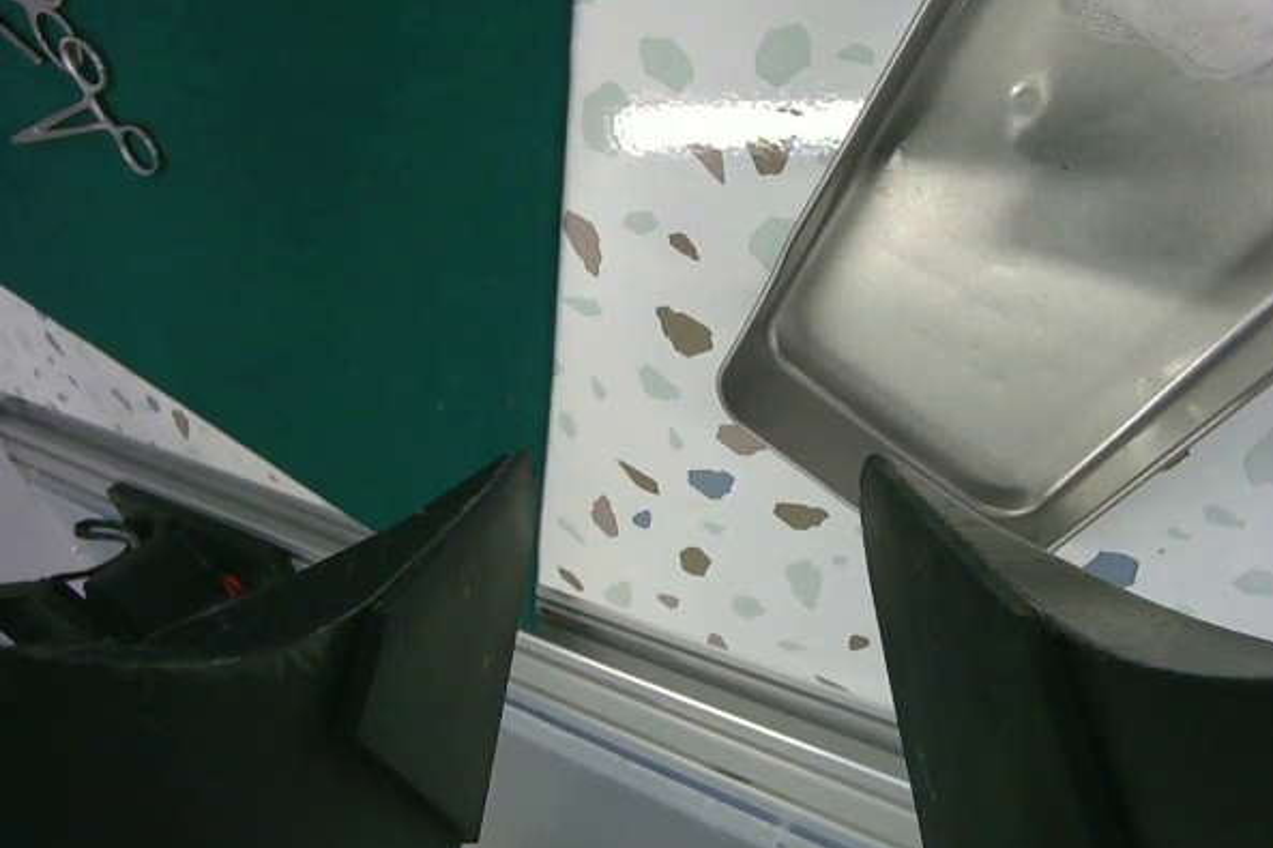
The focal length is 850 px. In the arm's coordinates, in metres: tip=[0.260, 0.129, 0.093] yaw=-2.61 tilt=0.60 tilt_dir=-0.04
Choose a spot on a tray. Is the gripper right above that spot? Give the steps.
Tray: at (1065, 250)
Where the gripper would land: (871, 283)
Offset right in the image ≈ 0.043 m
Offset up in the image ≈ 0.019 m
Image right, in the arm's axes = (cos(yaw), sin(yaw)) = (cos(-2.61), sin(-2.61)) = (-0.862, -0.507)
Image up, in the arm's axes = (-sin(yaw), cos(yaw)) = (0.507, -0.862)
Move = offset right × image right + offset up × image up = 0.043 × (-0.862, -0.507) + 0.019 × (0.507, -0.862) = (-0.027, -0.038) m
New position = tip + move = (0.260, 0.129) + (-0.027, -0.038) = (0.233, 0.091) m
Length of the move = √((-0.027)² + (-0.038)²) = 0.047 m
Lined up (within 0.02 m)? 0.047 ≥ 0.02, so no
